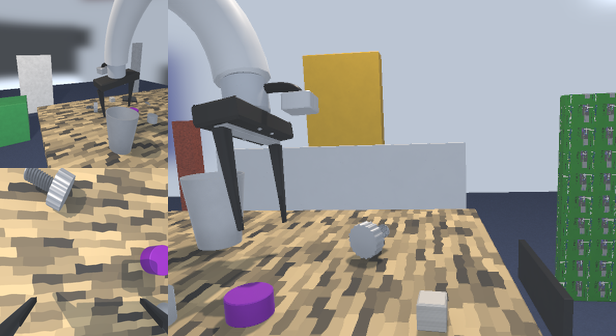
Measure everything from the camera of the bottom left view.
Relative to the hand, does the bolt fall on the left or right? Answer: The answer is left.
Do you know how far the fingertips are from the cylinder @ (157,260)? Answer: That's about 0.123 metres.
For alignment with the bolt, how much vertical motion in the tool frame does the gripper need? Answer: Around 0.121 metres up, I think.
